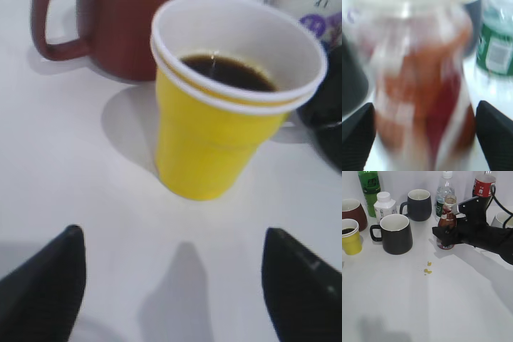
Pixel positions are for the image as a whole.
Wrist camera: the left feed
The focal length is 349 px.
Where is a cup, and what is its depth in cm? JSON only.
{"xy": [208, 149], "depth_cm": 15.4}
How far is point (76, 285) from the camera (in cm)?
10.9
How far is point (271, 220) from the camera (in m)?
0.188
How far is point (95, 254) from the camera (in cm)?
16.2
